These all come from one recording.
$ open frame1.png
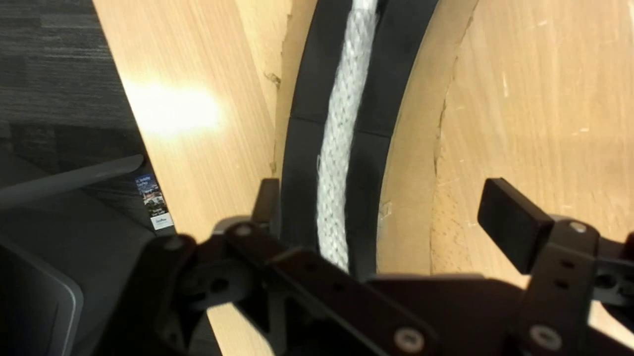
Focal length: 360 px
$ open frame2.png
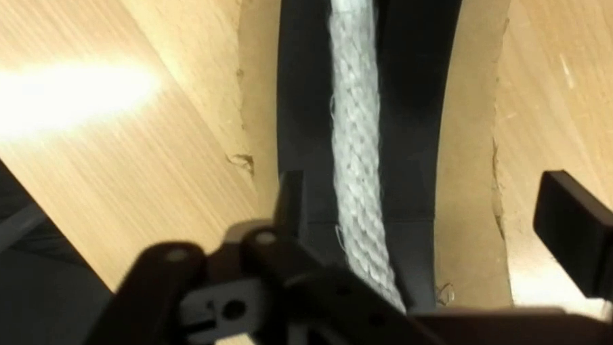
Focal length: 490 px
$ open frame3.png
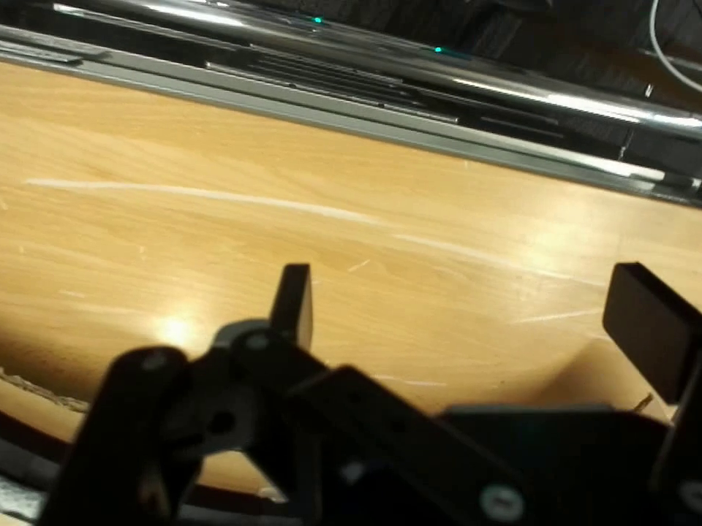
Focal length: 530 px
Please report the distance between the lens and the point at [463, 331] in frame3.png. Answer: ~42.7 cm
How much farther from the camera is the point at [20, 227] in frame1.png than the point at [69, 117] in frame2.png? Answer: 83.6 cm
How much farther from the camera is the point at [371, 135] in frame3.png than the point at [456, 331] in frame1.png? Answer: 27.4 cm
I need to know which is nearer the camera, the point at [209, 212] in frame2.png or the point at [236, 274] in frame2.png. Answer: the point at [236, 274] in frame2.png
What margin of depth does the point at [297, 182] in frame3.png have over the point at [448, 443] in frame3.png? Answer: ~29.0 cm
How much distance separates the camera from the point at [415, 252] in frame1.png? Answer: ~24.7 cm
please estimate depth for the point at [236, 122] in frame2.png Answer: ~27.9 cm
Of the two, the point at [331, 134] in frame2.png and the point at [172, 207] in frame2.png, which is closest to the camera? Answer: the point at [331, 134] in frame2.png
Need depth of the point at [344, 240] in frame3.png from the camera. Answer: ~38.9 cm
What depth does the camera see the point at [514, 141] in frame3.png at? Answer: ~36.1 cm
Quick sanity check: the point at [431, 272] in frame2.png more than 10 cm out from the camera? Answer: yep
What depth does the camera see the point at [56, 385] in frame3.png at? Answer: ~43.4 cm
